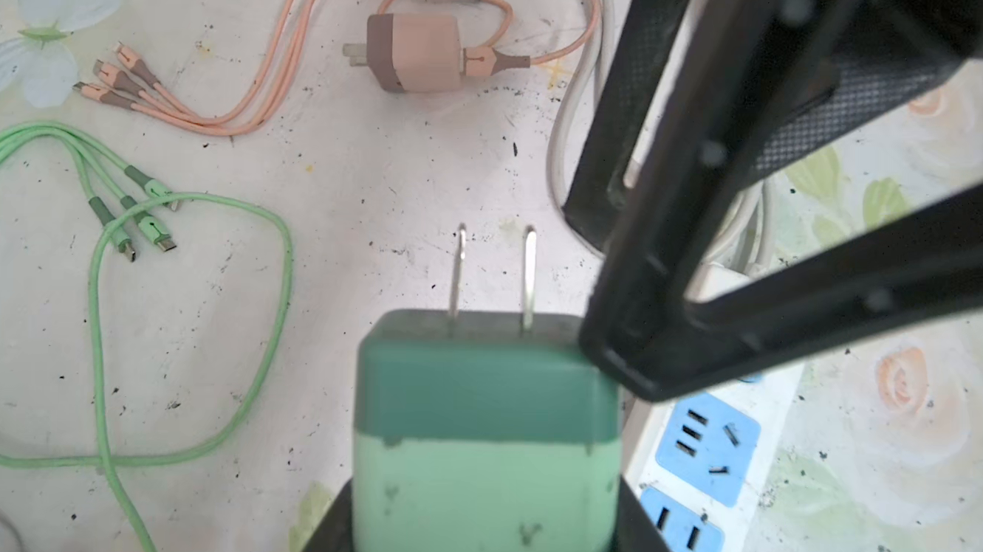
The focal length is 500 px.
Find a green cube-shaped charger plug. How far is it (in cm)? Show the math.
Pixel: (488, 412)
Edges: (353, 480), (616, 487)
Size in the image = √((616 − 353)² + (487 − 480)²) = 263 px
Real size ≈ 3.8 cm
Distance = focal length × real size / size in the image = 500 × 3.8 / 263 = 7.2 cm
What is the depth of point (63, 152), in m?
0.283
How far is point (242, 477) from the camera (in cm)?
23.0
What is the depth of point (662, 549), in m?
0.074
